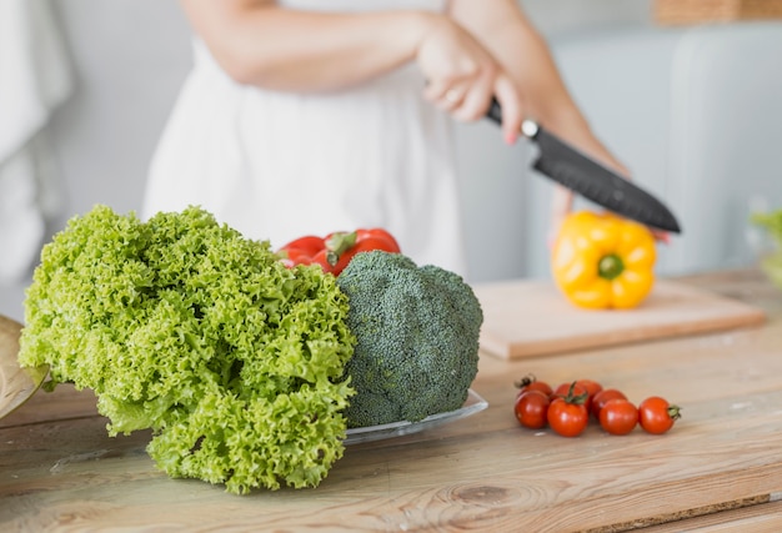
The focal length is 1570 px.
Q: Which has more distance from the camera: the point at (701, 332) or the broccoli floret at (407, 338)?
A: the point at (701, 332)
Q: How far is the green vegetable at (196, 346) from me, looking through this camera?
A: approximately 1069 mm
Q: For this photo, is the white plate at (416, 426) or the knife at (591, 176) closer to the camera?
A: the white plate
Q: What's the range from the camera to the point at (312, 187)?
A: approximately 1766 mm
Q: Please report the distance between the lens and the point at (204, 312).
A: approximately 1092 mm
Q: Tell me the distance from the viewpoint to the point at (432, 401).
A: approximately 1131 mm
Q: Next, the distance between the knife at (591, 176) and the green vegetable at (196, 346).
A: approximately 650 mm
